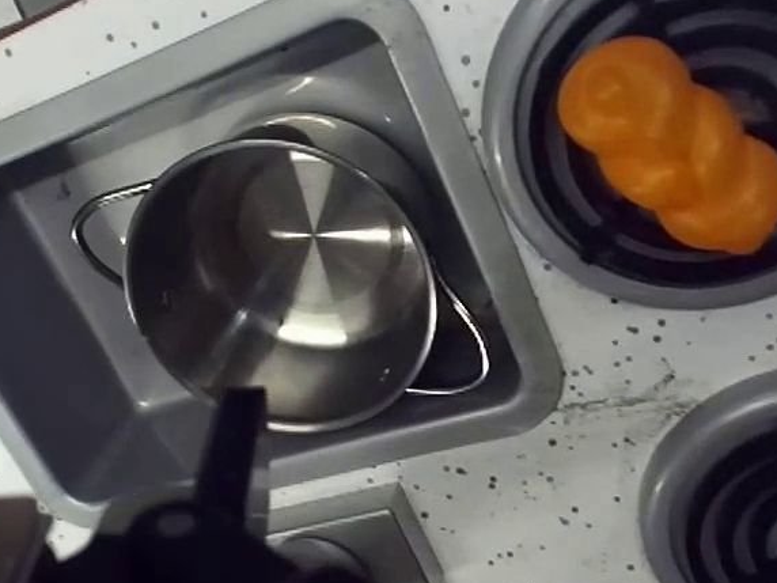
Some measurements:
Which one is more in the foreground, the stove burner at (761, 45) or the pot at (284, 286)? Going with the stove burner.
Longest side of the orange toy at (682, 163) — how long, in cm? About 7.5 centimetres.
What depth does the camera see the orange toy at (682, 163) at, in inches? Close to 11.2 inches.
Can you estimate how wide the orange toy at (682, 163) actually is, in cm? It's about 3.8 centimetres across.
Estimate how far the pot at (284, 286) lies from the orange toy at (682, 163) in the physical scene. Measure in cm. I'd say 19.0 centimetres.
